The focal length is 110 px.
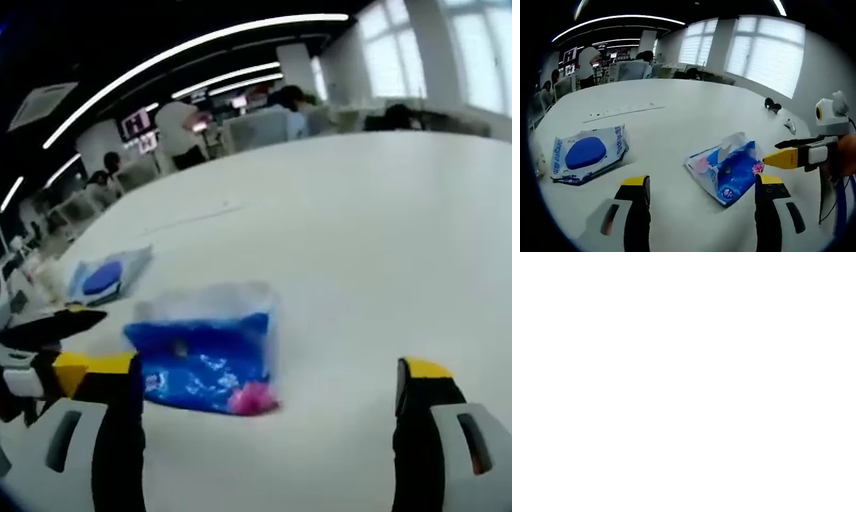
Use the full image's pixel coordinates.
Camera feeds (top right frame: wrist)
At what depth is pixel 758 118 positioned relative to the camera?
1.546 feet

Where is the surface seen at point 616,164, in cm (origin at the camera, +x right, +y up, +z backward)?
(-14.0, -5.9, -14.3)

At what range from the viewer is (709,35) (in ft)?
7.955

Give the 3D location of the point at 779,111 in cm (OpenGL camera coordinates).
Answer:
(75.7, 17.5, -84.2)

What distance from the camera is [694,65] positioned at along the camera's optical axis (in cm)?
318.5

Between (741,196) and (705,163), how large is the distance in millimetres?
82

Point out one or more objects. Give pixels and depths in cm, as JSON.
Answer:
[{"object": "blue tissue pack", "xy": [726, 169], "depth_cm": 16.8}]

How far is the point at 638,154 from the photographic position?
17.7 centimetres

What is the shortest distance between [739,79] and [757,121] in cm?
217.5

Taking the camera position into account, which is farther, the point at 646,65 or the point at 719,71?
the point at 719,71

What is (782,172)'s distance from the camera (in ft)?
0.654

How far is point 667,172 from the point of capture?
16.2cm

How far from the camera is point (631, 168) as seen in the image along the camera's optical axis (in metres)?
0.149

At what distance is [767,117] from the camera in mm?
535

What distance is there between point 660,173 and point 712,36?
358.9cm

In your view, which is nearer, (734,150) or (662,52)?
(734,150)

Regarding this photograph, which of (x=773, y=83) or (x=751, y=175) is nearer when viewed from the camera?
(x=751, y=175)

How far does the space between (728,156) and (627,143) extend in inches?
7.45
